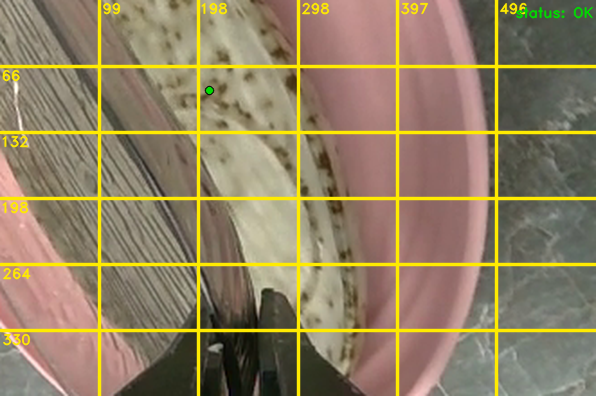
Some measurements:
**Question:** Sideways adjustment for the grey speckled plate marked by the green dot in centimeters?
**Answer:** To line the gripper up with the grey speckled plate marked by the green dot, it needs to move 0.9 cm left.

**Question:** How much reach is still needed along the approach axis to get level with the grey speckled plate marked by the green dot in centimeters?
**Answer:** Moving straight along its axis, the tool tip reaches the level of the grey speckled plate marked by the green dot after 5.4 cm.

